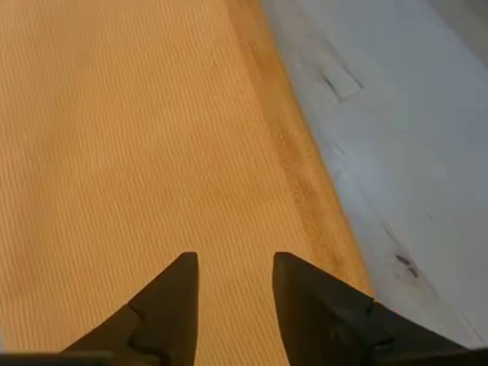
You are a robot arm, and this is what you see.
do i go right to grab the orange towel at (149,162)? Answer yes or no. No
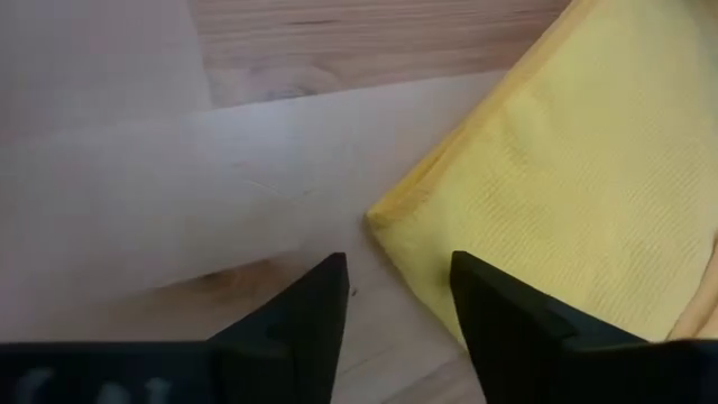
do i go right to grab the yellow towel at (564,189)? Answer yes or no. Yes
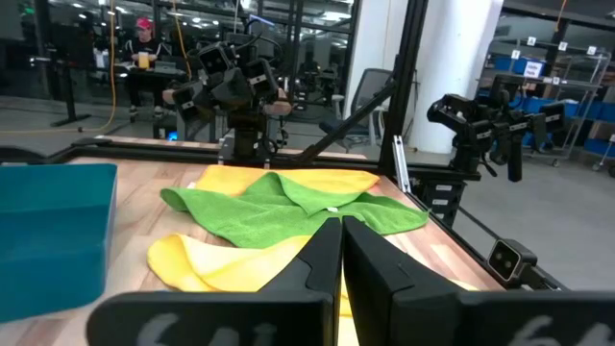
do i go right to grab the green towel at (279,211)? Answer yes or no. No
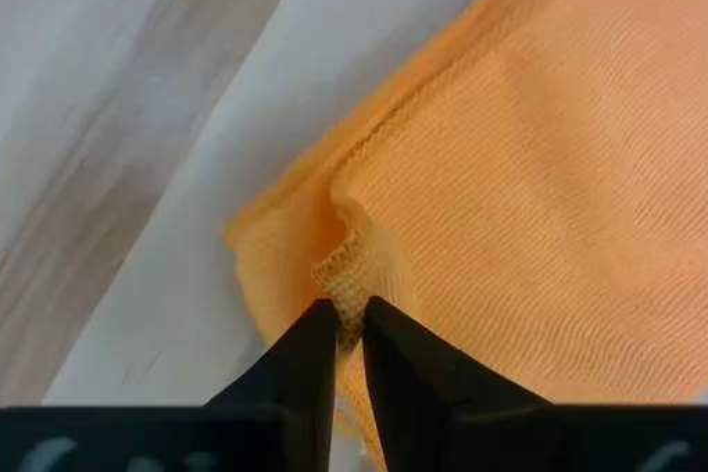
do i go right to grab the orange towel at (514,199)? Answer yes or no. Yes
